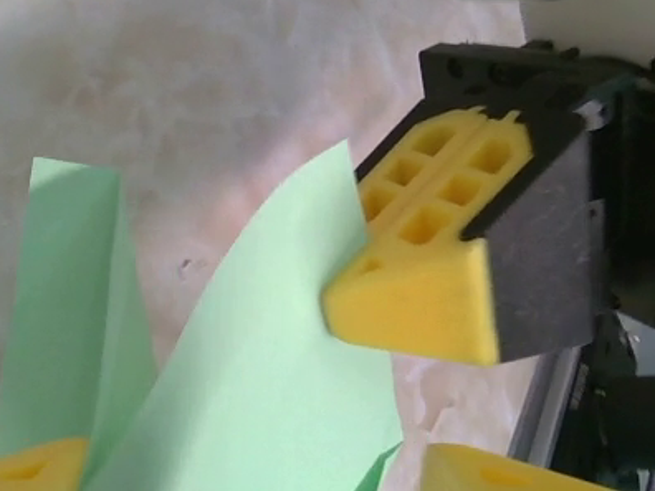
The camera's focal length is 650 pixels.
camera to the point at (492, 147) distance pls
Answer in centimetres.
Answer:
Depth: 14.8 centimetres.
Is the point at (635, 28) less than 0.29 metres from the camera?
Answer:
yes
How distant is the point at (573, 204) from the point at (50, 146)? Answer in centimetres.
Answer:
Estimated: 14.7 centimetres.
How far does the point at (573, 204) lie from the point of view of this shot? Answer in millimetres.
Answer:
The depth is 144 millimetres.
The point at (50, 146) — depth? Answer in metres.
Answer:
That's 0.193 metres.
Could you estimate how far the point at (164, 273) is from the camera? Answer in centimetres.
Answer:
I'd say 21.9 centimetres.
